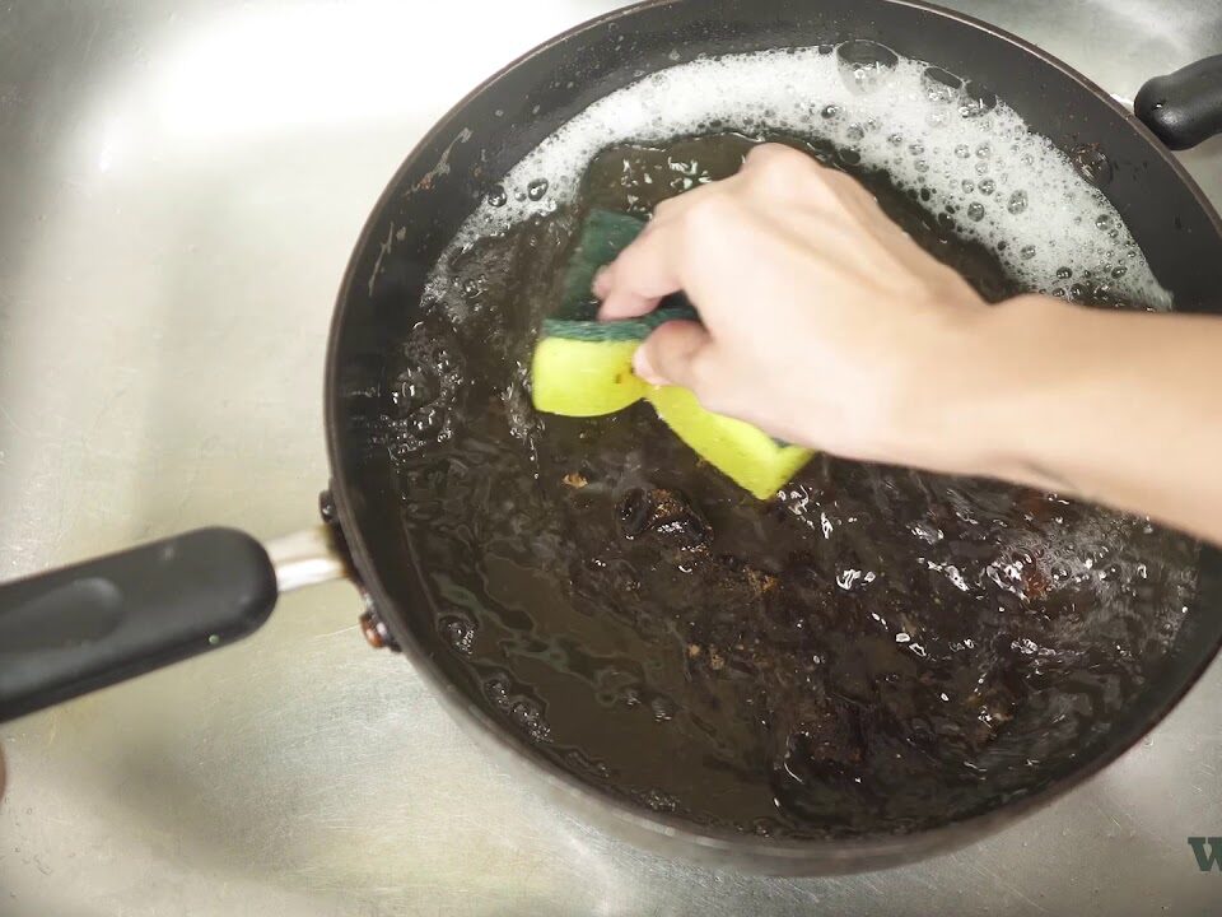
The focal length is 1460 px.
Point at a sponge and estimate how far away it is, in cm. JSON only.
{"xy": [612, 385], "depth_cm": 43.0}
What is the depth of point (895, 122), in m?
0.476
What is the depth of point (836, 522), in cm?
43.5
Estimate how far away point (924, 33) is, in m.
0.455
